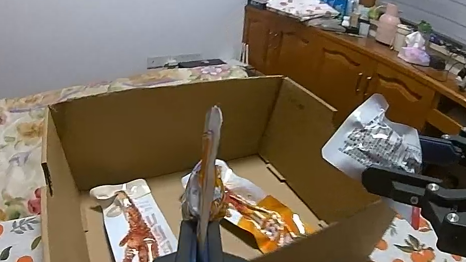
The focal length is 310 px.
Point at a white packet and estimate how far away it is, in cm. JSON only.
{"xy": [139, 232], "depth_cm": 30.3}
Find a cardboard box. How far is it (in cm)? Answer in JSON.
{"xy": [142, 132], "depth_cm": 36.3}
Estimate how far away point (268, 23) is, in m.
1.972
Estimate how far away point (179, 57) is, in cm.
220.2
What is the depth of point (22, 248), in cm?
28.8
